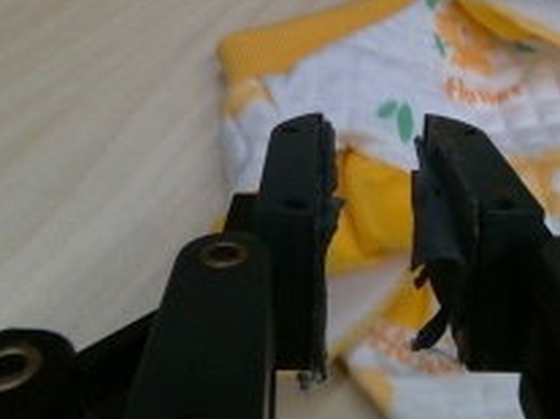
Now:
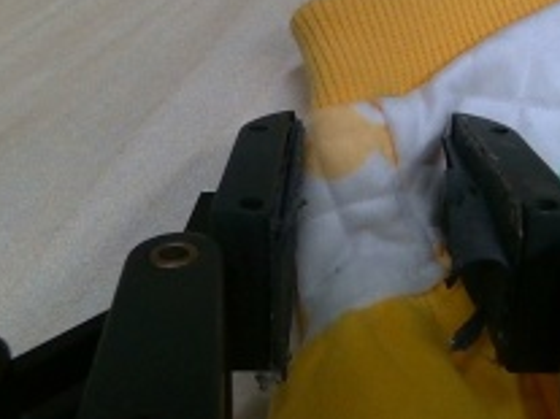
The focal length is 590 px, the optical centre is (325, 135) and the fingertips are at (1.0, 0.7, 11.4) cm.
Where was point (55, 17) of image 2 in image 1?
[77, 53]
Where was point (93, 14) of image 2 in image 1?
[100, 51]
